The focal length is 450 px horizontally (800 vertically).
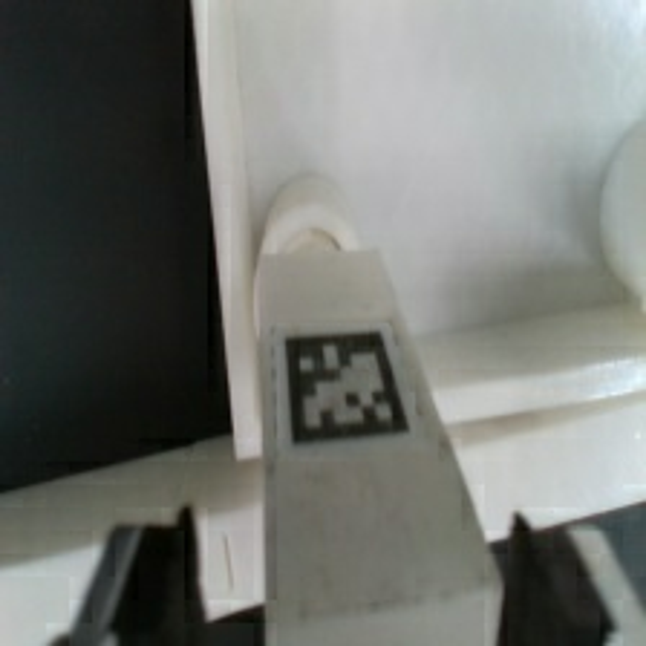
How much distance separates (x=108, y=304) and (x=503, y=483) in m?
0.137

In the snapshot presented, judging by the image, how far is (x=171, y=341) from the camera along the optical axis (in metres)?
0.163

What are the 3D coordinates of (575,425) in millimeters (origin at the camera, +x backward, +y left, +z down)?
(-144, -78, 19)

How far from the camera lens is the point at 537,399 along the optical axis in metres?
0.143

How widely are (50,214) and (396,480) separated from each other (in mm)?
134

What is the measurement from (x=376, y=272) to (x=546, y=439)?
71 millimetres

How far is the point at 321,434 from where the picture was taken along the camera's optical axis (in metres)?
0.080

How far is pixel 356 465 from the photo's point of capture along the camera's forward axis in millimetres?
76

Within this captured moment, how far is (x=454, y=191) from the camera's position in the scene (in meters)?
0.156

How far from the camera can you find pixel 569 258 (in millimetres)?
162

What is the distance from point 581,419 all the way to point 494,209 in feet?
0.154

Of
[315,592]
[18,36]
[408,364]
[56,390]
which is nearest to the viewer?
[315,592]

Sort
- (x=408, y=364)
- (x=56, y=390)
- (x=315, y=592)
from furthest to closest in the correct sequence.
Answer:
1. (x=56, y=390)
2. (x=408, y=364)
3. (x=315, y=592)

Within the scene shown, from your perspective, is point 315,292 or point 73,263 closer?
point 315,292

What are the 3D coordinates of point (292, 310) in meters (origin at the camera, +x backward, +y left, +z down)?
(-0.103, 0.008, -0.001)

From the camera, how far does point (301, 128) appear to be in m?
0.150

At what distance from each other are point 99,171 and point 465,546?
13.4 centimetres

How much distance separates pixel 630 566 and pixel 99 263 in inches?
8.58

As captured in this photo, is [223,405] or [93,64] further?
[223,405]

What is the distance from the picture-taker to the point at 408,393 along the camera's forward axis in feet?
0.285

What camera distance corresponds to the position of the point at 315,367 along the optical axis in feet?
0.297

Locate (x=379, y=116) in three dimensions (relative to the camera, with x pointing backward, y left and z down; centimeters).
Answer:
(-15.0, -1.7, -3.7)

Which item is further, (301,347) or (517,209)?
(517,209)
